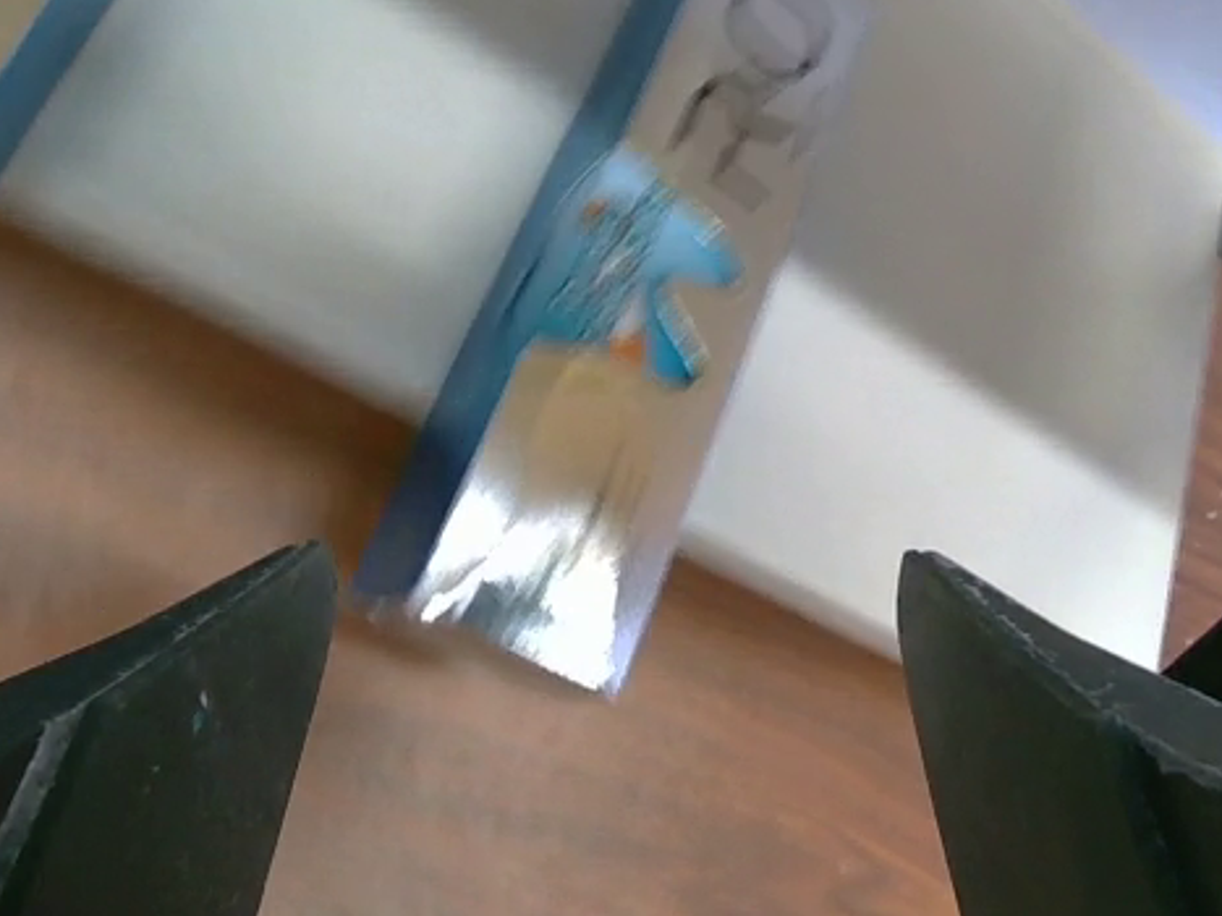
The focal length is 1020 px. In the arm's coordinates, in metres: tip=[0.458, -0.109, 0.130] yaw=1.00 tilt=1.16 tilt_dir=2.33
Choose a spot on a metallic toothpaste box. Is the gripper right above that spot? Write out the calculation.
Metallic toothpaste box: pixel (537, 506)
Going straight down, the gripper lands at: (503, 599)
Error right in the picture ≈ 0.005 m
Error up in the picture ≈ 0.018 m
Picture right, in the arm's axes = (cos(yaw), sin(yaw)) = (cos(1.00), sin(1.00)) = (0.540, 0.841)
Picture up, in the arm's axes = (-sin(yaw), cos(yaw)) = (-0.841, 0.540)
Move = error right × picture right + error up × picture up = 0.005 × (0.540, 0.841) + 0.018 × (-0.841, 0.540) = (-0.012, 0.014) m
Target = tip + move = (0.458, -0.109) + (-0.012, 0.014) = (0.446, -0.095) m
Distance to move = √((-0.012)² + 0.014²) = 0.018 m
Lined up (within 0.02 m)? 0.018 < 0.02, so yes
